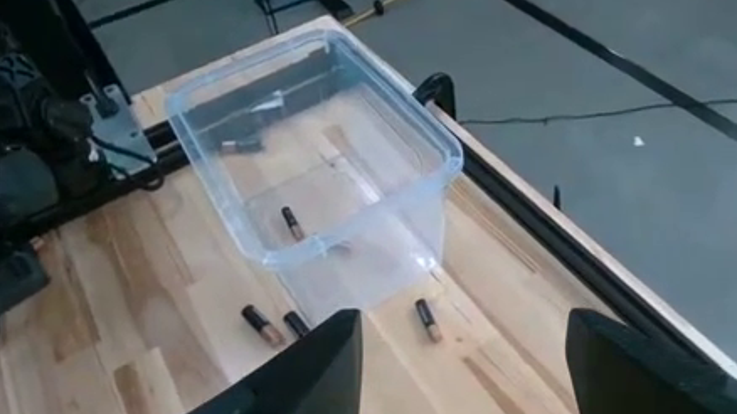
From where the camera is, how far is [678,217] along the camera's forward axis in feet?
5.194

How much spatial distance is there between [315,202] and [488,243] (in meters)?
0.200

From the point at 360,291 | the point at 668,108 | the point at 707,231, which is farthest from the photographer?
the point at 668,108

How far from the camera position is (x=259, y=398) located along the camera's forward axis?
6.9cm

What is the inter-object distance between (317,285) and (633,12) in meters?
2.410

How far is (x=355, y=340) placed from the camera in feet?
0.312

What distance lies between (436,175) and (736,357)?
1.291 meters

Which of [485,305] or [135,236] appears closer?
[485,305]

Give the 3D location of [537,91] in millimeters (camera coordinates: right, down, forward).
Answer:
(650, -441, 2071)

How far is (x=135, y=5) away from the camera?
2829 millimetres

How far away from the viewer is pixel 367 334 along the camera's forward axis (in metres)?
0.505

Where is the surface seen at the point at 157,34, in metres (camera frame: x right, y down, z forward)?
(-0.951, -0.780, 2.628)

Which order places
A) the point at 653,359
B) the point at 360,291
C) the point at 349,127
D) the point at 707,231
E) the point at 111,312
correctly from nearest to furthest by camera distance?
the point at 653,359 → the point at 360,291 → the point at 111,312 → the point at 349,127 → the point at 707,231

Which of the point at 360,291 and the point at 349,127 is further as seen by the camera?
the point at 349,127

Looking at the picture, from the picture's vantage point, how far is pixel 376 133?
688mm

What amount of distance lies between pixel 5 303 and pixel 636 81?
209.8cm

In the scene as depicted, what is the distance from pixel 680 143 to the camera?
70.42 inches

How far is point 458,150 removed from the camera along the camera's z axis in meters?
0.430

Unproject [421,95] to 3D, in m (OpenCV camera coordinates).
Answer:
(0.066, -0.135, 0.671)

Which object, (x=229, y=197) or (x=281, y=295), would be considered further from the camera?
(x=281, y=295)

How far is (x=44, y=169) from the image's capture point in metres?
0.566

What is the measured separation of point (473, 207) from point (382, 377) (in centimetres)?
21.2

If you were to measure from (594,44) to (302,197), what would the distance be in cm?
200.1
